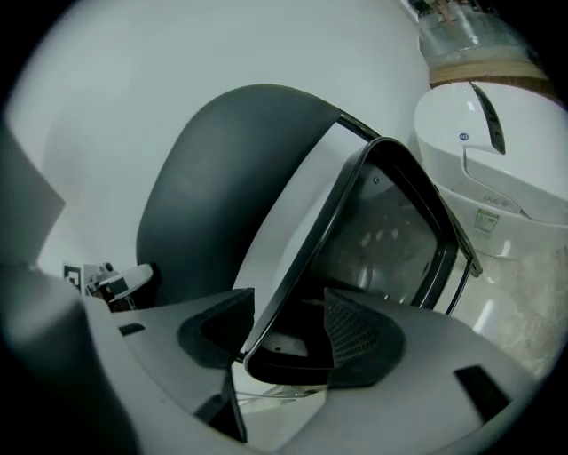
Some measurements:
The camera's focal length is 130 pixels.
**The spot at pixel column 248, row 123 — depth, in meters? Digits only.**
0.155

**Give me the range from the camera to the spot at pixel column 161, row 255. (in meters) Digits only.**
0.161

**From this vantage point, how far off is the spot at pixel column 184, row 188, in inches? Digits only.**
6.2

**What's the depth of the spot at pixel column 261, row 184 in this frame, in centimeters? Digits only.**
17.4

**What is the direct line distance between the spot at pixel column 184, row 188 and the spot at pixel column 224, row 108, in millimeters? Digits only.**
129

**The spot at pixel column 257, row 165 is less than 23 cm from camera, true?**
Yes

